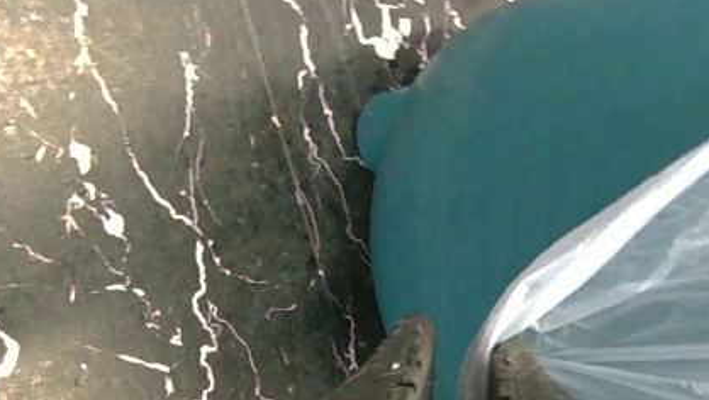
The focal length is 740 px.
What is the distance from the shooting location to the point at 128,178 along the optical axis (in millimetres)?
239

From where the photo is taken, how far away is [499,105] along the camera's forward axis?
9.04 inches

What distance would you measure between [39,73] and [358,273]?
13.3cm

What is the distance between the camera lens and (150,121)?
245 mm

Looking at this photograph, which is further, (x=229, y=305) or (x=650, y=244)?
(x=229, y=305)

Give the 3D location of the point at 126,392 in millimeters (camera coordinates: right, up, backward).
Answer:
(-69, -60, -236)

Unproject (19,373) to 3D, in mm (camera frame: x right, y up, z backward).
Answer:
(-92, -49, -217)

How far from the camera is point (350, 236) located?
29.5cm

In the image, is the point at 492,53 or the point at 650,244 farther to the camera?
the point at 492,53

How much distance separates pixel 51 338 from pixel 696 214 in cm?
18.2

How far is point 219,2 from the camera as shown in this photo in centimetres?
26.1

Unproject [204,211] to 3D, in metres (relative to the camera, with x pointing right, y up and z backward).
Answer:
(-0.049, -0.004, -0.256)

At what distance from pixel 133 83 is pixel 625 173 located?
0.151 m

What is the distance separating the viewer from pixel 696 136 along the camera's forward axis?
0.170m

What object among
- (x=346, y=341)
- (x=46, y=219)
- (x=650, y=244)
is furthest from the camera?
(x=346, y=341)

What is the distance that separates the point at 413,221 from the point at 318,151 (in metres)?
0.055

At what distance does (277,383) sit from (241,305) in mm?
33

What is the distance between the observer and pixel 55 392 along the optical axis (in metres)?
0.223

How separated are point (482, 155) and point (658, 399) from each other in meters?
0.118

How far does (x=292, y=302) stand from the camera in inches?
10.89

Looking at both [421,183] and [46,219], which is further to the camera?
[421,183]

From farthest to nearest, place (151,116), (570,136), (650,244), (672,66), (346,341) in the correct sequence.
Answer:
(346,341) → (151,116) → (570,136) → (672,66) → (650,244)

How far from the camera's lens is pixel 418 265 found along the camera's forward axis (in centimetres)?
24.9
